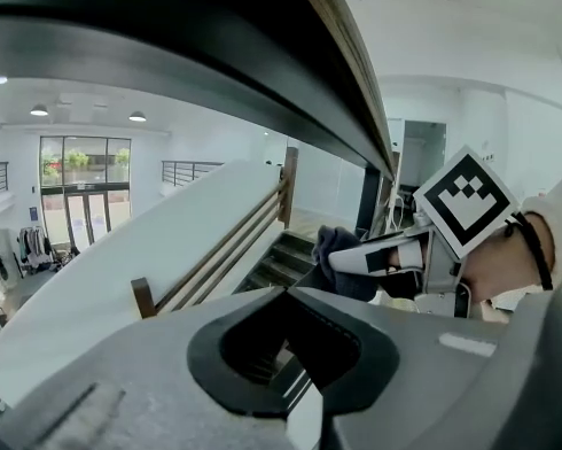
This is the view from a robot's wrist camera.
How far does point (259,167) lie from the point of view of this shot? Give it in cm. 199.8 cm or so.
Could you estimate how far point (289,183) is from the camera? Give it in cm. Depth: 236.8 cm.
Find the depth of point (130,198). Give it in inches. 203.5 in from the camera.
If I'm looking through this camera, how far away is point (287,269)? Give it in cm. It's roughly 213.8 cm from the lens.
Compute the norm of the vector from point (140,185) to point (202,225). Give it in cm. roughly 593.9 cm
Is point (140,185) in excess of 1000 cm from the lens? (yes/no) no
